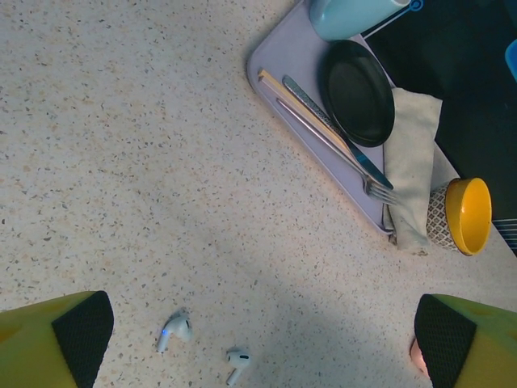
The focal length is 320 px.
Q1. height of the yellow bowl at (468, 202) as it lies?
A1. ~8.1 centimeters

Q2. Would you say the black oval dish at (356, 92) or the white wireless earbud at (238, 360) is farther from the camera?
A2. The black oval dish

